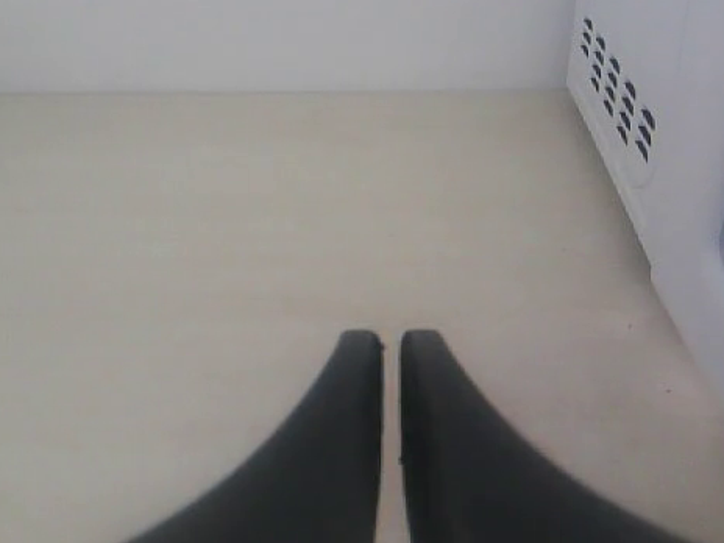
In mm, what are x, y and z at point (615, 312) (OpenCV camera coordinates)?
(138, 22, 417)

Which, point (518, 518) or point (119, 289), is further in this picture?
point (119, 289)

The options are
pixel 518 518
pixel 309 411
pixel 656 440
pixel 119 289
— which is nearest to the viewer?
pixel 518 518

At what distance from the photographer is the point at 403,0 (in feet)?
1.98

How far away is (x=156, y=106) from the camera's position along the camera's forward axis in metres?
0.65

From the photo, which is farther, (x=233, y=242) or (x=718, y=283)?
(x=233, y=242)

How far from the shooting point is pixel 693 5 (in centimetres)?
35.0

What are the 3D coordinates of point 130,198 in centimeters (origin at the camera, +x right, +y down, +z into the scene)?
(-15.8, -5.0, 53.1)

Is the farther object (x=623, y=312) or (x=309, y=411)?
(x=623, y=312)

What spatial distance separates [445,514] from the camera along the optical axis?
0.07 meters

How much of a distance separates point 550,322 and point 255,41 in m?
0.36

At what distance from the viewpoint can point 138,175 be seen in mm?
556

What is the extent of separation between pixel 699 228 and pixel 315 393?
313 millimetres

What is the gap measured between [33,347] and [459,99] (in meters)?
0.39

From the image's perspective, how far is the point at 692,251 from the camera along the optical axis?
369 mm

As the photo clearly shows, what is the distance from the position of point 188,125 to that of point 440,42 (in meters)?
0.22

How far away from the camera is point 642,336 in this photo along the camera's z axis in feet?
1.31

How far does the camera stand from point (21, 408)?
380 mm

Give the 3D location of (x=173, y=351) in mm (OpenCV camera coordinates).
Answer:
(-97, 41, 407)

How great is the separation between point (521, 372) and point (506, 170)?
0.674 ft

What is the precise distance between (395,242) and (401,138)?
145 millimetres

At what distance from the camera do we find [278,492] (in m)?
0.07

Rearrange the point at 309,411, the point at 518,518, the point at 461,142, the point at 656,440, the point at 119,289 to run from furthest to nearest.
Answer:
1. the point at 461,142
2. the point at 119,289
3. the point at 656,440
4. the point at 309,411
5. the point at 518,518
